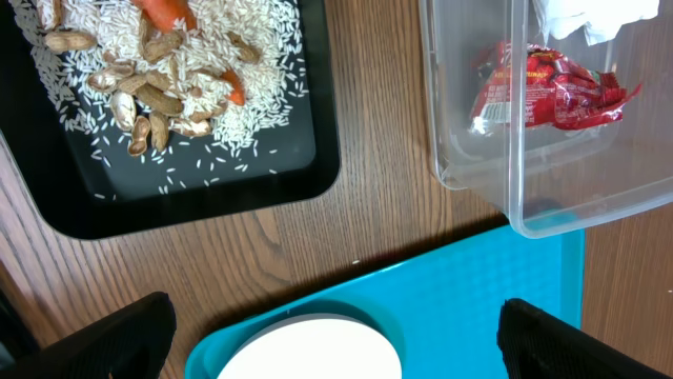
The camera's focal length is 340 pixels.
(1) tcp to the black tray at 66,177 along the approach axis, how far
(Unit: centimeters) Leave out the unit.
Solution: 13.6
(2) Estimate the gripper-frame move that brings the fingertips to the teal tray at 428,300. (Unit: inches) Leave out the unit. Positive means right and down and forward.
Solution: (3.6, 7.1, 7.6)
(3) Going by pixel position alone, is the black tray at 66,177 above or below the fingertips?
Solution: above
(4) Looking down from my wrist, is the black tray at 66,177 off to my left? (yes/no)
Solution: yes
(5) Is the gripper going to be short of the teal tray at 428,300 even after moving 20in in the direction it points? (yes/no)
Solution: no
